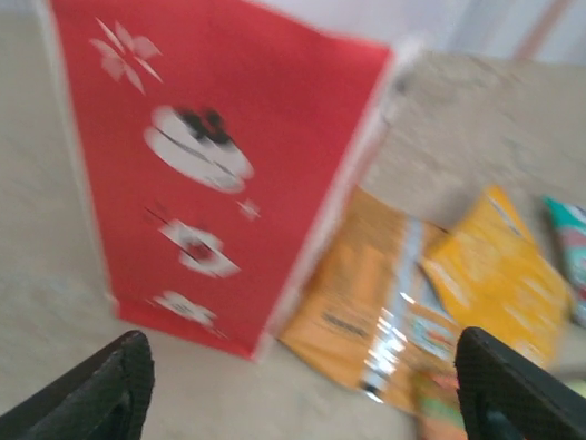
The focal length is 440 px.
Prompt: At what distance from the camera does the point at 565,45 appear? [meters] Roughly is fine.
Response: I'd say 0.68 meters.

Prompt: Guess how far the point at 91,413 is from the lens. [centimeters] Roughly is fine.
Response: Looks like 7 centimeters.

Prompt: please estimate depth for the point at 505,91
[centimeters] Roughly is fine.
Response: The point at 505,91 sits about 62 centimeters away.

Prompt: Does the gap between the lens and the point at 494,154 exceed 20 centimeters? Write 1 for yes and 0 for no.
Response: 1

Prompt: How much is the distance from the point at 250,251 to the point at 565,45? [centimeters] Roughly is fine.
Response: My estimate is 73 centimeters.

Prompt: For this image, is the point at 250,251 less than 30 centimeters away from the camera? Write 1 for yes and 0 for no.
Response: 1

